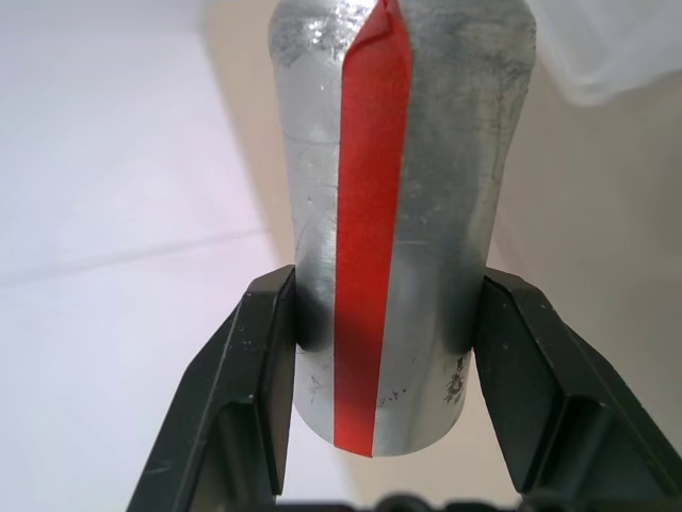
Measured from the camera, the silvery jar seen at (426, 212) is 6.8 centimeters away.
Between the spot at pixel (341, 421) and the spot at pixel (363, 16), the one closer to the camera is the spot at pixel (363, 16).
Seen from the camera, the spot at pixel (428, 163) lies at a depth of 6.5 centimeters.
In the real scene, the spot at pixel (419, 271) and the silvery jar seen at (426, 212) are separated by 1.1 centimeters, point to point.
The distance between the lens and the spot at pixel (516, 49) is 6.4 centimeters.
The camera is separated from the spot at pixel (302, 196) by 7.5 centimeters.
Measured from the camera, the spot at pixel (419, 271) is 7.3 centimeters away.
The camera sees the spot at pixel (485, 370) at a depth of 8.9 centimeters.
